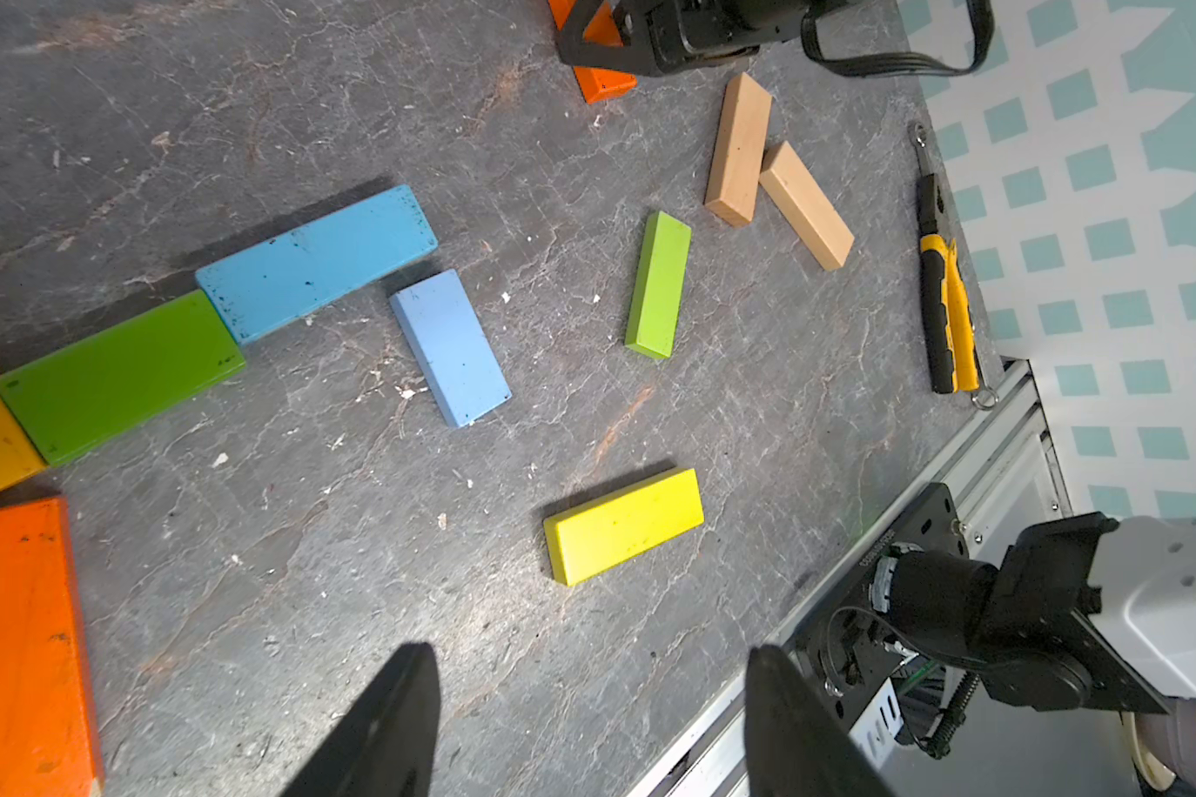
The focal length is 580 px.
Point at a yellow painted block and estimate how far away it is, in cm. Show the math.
Pixel: (611, 528)
Opposite edges: (612, 493), (636, 555)
Size in pixels = sqrt((636 - 612)^2 + (555 - 493)^2) = 66 px
True size ≈ 3.2 cm
Distance = focal length * true size / size in pixels = 580 * 3.2 / 66 = 28.1 cm
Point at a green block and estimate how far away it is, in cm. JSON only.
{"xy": [112, 379], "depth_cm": 18.8}
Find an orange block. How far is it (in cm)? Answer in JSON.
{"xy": [2, 561], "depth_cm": 17.0}
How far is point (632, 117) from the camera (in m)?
0.339
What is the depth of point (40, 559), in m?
0.174
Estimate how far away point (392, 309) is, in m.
0.252
